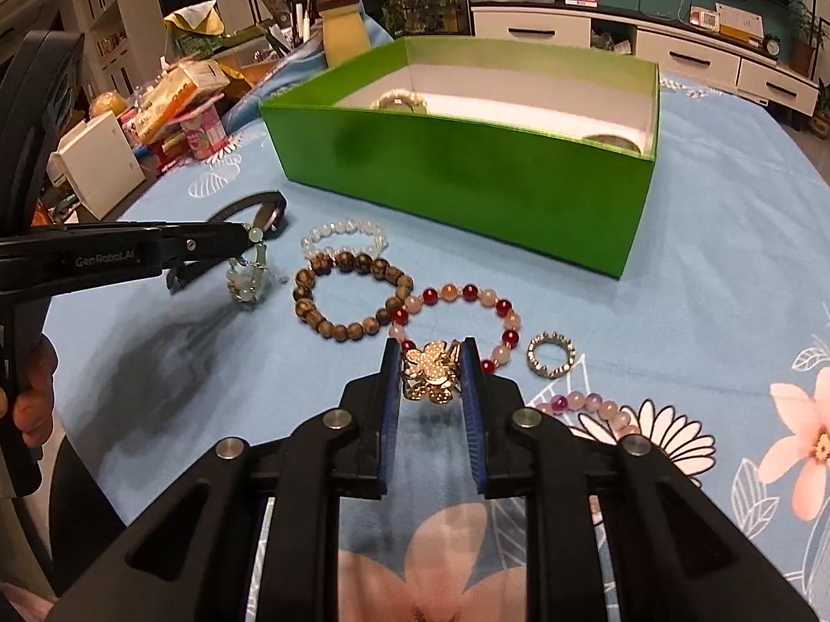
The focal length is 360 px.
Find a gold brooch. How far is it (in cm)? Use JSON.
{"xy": [430, 372], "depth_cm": 11.5}
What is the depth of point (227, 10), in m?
2.15
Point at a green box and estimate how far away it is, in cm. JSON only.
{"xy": [555, 193], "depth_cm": 16.6}
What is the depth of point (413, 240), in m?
0.22
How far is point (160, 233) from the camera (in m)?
0.11
